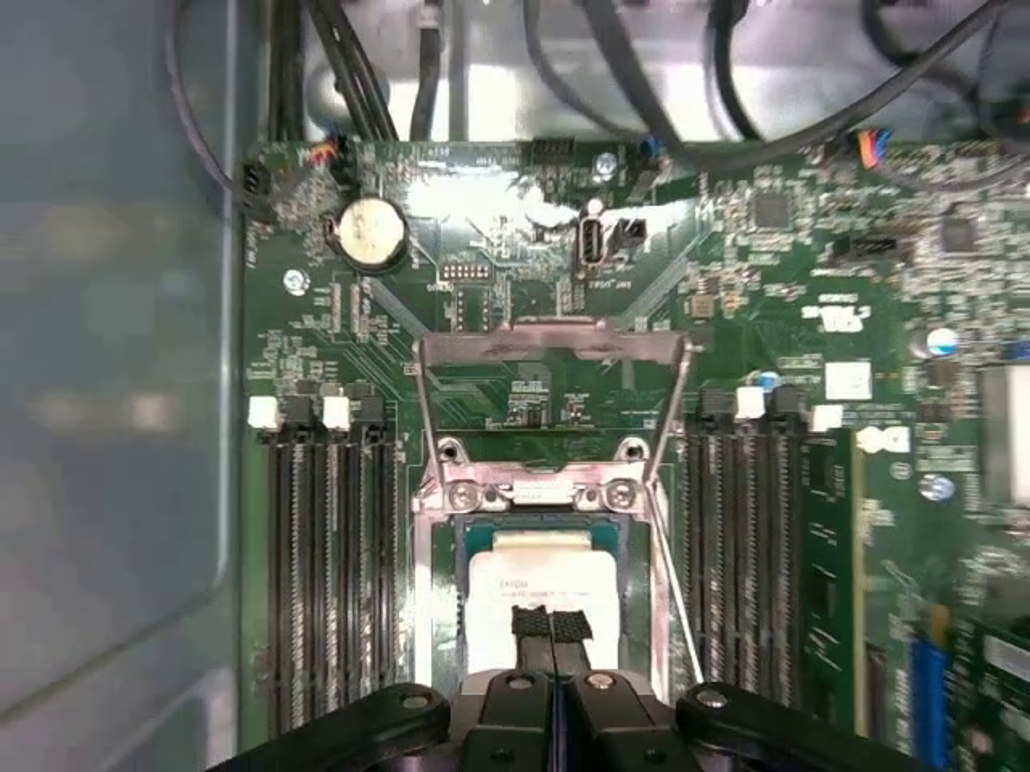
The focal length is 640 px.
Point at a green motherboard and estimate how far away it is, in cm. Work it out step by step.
Pixel: (725, 346)
Endpoints: (243, 442), (981, 448)
Size in the image = sqrt((981 - 243)^2 + (448 - 442)^2) = 738 px
Real size ≈ 22.6 cm
Distance = focal length * real size / size in the image = 640 * 22.6 / 738 = 19.6 cm
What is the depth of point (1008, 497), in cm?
19.0
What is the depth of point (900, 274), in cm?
19.7
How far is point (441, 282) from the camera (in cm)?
19.6
